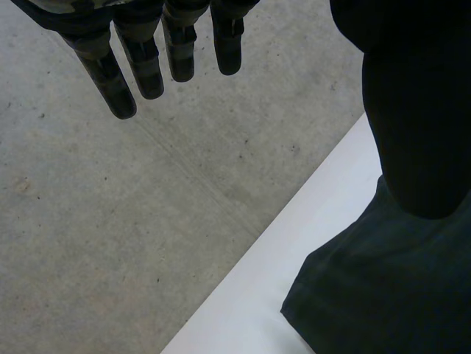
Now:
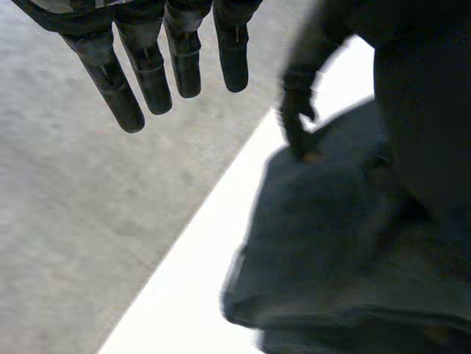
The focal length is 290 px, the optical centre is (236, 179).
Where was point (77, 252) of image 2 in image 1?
[190, 208]
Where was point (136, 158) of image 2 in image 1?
[248, 125]
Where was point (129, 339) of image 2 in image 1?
[235, 296]
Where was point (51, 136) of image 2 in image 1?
[175, 98]
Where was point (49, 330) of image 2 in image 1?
[163, 275]
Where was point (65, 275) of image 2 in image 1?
[178, 228]
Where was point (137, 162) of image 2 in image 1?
[248, 129]
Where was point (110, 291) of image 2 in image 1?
[216, 250]
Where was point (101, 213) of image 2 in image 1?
[213, 175]
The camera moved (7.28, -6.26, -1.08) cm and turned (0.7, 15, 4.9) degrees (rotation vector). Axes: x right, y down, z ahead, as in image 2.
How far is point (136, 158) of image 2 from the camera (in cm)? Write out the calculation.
Match in image 1: (248, 125)
Lens distortion: small
With the camera's turn undone = (248, 125) rotated by (-0.7, -15, -4.9) degrees = (166, 130)
Parallax in x = 166 - 136 = 30 px
Pixels from centre = 166 - 236 = -70 px
Depth = (focal length · move right - pixels from centre · move ahead) / parallax = (290 · 7.28 - (-70) · (-1.08)) / 30 = (2111.2 - 75.6) / 30 = 2035.6 / 30 = 67.9 cm
